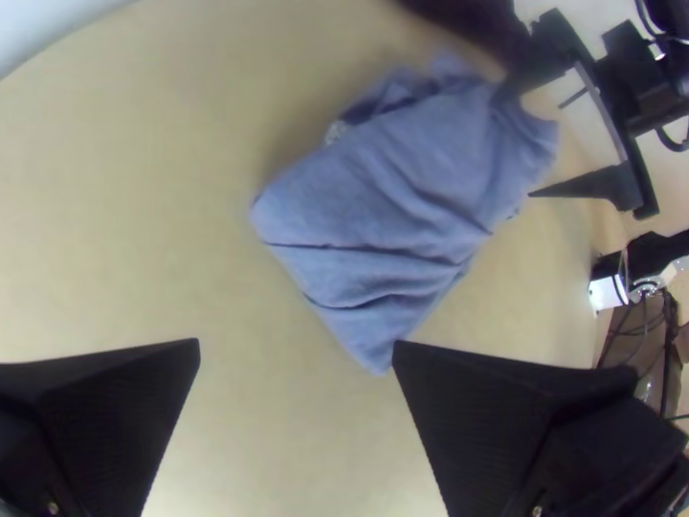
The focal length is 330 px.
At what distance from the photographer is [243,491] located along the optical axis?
18.4 cm

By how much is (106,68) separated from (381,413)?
0.390m

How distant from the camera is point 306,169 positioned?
0.209 meters

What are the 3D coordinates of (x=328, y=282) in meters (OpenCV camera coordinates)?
(-0.010, 0.016, 0.213)

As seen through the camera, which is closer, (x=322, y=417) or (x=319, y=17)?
(x=322, y=417)

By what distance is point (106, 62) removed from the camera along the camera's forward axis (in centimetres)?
21.1

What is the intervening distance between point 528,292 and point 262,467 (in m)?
0.322

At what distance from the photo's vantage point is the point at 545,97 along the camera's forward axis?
512 millimetres

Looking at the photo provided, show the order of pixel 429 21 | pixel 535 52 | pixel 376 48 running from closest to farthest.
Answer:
pixel 535 52 → pixel 376 48 → pixel 429 21

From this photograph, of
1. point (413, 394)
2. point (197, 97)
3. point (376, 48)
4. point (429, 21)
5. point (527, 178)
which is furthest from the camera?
point (429, 21)

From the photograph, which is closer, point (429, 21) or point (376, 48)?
point (376, 48)

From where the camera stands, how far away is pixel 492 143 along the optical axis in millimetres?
282

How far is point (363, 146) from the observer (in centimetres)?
22.7

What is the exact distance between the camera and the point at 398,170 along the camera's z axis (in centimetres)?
23.5

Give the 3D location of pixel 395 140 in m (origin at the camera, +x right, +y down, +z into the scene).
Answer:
(0.041, -0.089, 0.239)

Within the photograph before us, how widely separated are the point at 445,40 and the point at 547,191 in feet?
1.135

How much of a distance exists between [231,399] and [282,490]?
3.22 inches

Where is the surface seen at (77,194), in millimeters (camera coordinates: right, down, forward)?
(-197, -50, 184)

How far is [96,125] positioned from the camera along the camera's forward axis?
0.650 feet

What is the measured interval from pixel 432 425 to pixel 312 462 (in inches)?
6.56

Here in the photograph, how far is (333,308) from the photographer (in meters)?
0.218

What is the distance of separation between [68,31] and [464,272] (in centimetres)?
51.5

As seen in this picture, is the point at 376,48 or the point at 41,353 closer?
the point at 41,353
